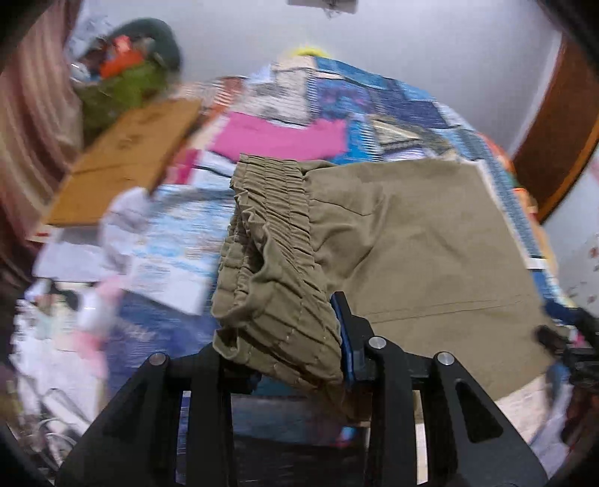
Question: Is it the case that the surface at [423, 233] is closer to the camera than the cardboard sheet near [127, 160]?
A. No B. Yes
Answer: B

Question: Which one is closer to the lens, the pink garment near [277, 138] or the patchwork bedspread near [404, 109], in this image?
A. the pink garment B. the patchwork bedspread
Answer: A

Question: Of the surface at [287, 116] and the surface at [128, 291], which has the smaller depth?
A. the surface at [287, 116] B. the surface at [128, 291]
Answer: B

Question: Assess if the surface at [395, 75] is at a larger distance from the camera than the surface at [133, 196].
A. Yes B. No
Answer: A

Question: How far is the surface at [399, 356] to the patchwork bedspread near [404, 109]?
A. 0.706 metres B. 1.439 metres
Answer: A

